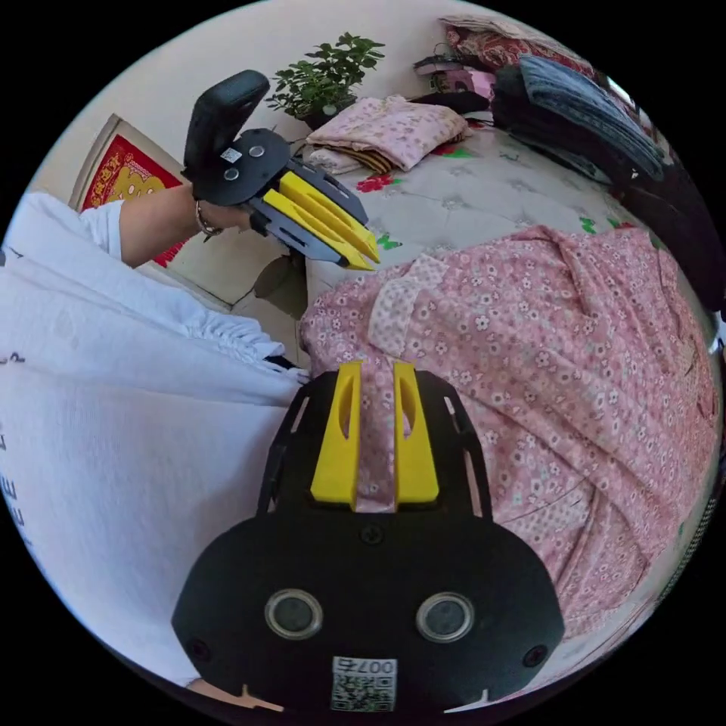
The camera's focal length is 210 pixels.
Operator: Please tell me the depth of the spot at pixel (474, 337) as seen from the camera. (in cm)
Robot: About 17 centimeters from the camera.
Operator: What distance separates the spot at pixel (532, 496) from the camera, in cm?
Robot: Somewhere near 11 centimeters.
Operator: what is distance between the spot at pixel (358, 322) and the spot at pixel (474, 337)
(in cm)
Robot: It's about 11 centimeters.
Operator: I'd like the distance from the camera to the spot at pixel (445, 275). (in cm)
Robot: Depth: 20 centimeters.
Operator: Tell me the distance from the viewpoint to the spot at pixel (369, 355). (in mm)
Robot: 197 millimeters or so.
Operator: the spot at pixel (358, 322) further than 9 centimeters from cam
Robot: Yes
